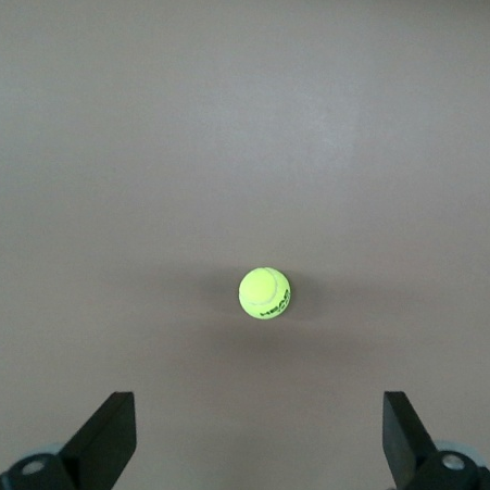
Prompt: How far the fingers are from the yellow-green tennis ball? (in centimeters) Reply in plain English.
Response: The Euclidean distance from the gripper fingertips to the yellow-green tennis ball is 36.2 centimeters.

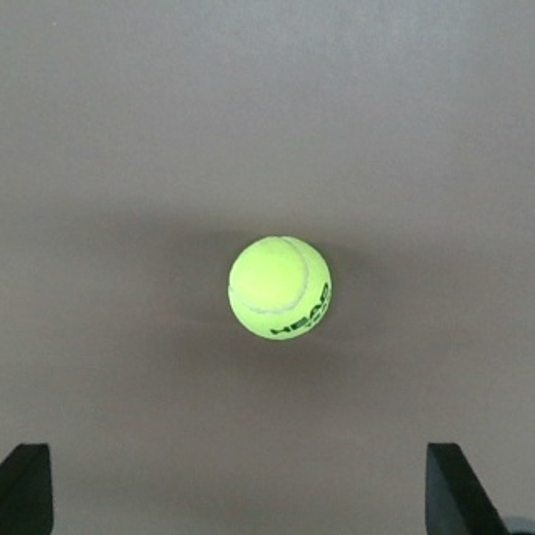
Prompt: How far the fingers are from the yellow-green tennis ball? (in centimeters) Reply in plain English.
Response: The Euclidean distance from the gripper fingertips to the yellow-green tennis ball is 22.9 centimeters.

